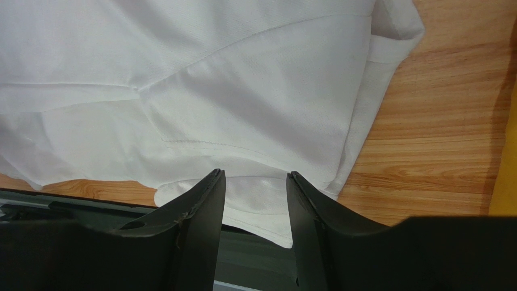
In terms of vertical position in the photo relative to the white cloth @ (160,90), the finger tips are further down.
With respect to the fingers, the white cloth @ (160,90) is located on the left.
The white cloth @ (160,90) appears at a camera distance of 22.4 centimeters.
